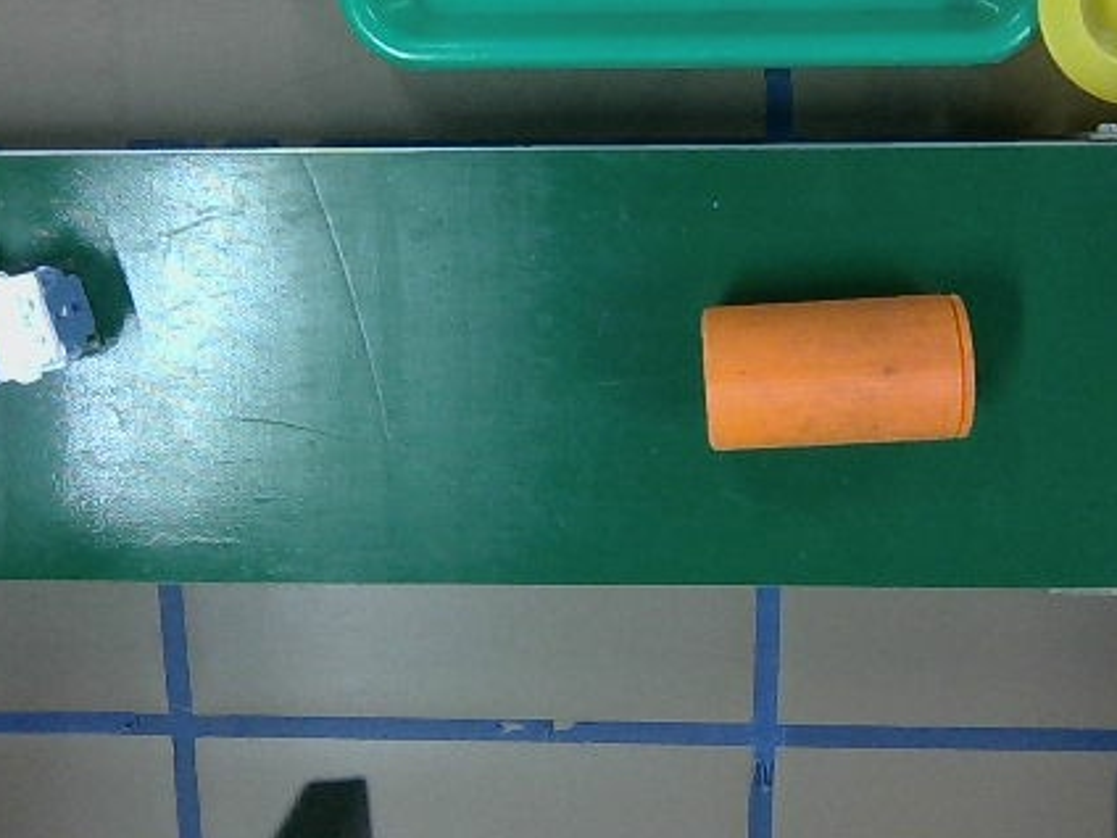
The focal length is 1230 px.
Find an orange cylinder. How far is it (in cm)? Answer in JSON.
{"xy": [878, 370], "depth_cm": 37.6}
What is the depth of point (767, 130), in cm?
46.1
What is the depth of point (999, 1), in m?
0.44
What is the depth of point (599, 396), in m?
0.41
